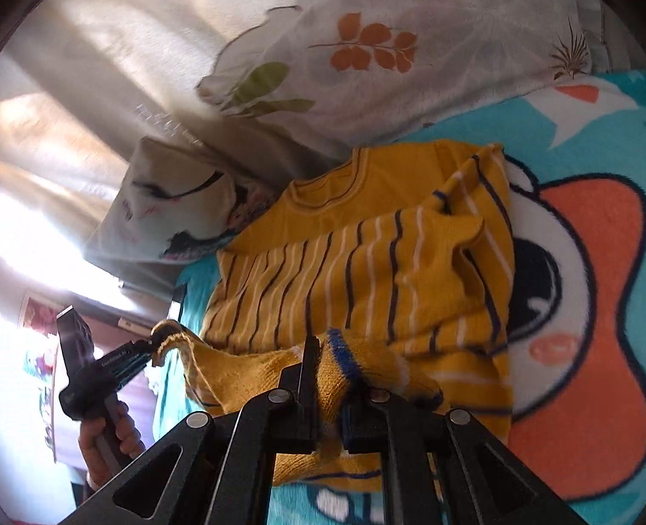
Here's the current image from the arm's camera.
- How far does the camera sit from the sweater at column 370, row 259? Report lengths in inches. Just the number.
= 7.8
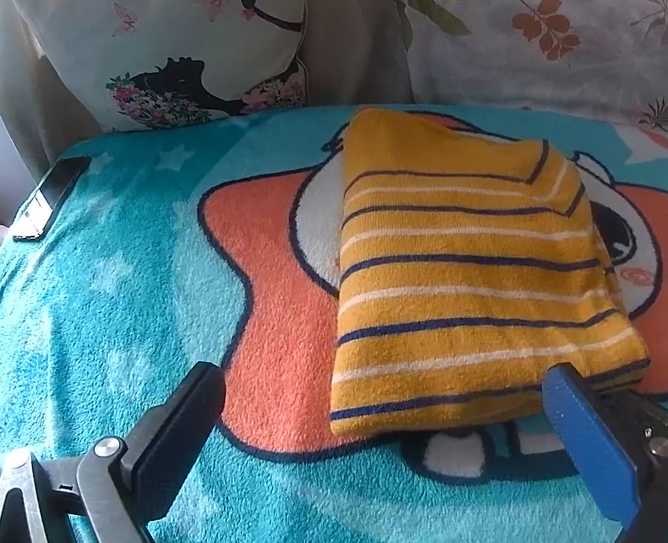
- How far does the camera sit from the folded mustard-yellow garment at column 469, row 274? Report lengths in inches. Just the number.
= 8.3
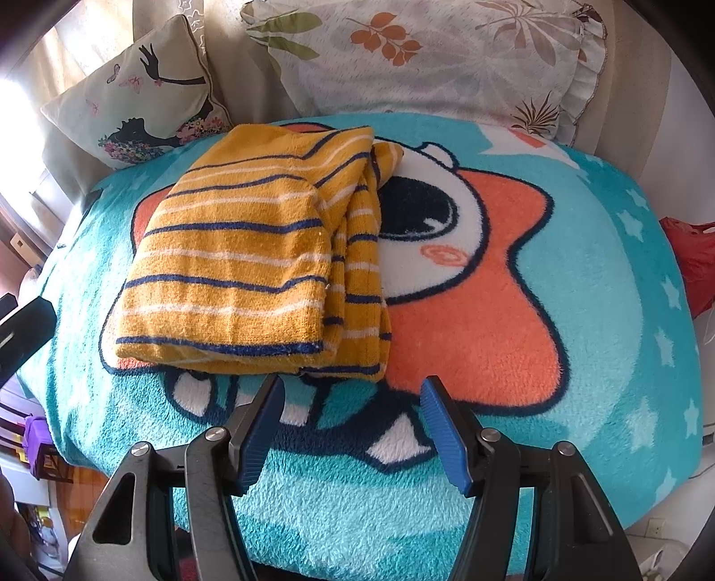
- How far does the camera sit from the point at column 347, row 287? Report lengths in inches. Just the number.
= 6.4
